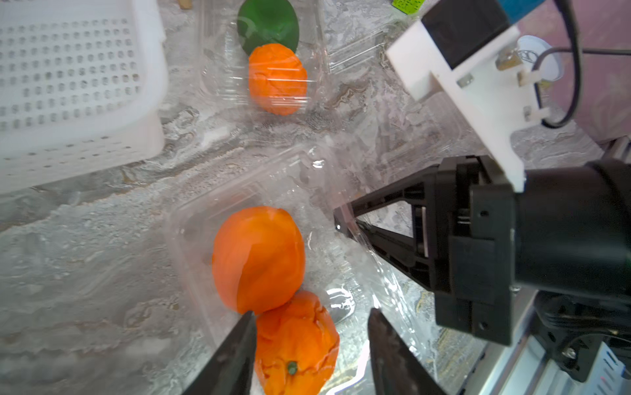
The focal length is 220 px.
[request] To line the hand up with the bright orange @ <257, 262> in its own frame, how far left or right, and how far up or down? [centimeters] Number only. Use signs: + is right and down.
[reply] (-3.8, 2.0)
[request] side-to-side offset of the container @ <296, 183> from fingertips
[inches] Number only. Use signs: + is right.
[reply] -0.7
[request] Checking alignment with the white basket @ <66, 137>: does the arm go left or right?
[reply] left
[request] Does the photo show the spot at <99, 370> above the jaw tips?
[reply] no
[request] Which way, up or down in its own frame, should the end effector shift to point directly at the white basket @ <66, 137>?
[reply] up
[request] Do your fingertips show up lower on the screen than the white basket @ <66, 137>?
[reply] yes
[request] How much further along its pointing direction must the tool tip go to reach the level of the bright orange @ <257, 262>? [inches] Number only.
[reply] 2.1
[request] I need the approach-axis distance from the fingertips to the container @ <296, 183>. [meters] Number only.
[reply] 0.171
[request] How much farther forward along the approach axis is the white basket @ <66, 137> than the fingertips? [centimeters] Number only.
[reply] 6.2
